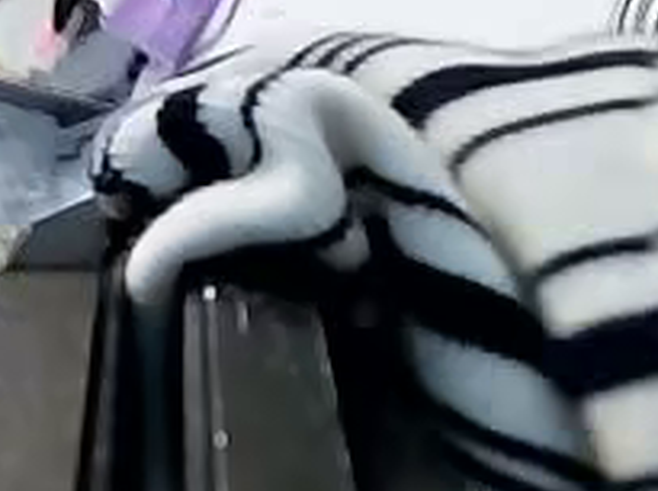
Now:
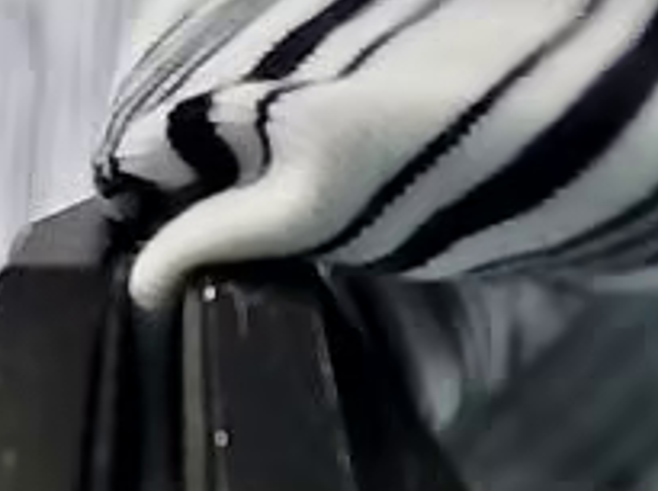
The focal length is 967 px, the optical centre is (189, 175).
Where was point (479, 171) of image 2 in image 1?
moved
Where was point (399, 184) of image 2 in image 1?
moved
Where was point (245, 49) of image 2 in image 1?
moved
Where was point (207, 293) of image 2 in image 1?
on the gripper
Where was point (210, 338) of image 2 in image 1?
on the gripper
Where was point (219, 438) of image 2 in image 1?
on the gripper
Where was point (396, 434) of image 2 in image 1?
on the gripper
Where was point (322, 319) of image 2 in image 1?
on the gripper
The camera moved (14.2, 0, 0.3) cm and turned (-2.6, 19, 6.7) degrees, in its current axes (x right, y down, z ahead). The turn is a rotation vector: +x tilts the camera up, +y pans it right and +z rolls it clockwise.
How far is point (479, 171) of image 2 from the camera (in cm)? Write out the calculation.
In image 1: it moved, so can't triangulate
Depth ≈ 6.9 cm
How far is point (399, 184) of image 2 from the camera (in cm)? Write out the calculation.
In image 1: it moved, so can't triangulate
Depth ≈ 7.0 cm
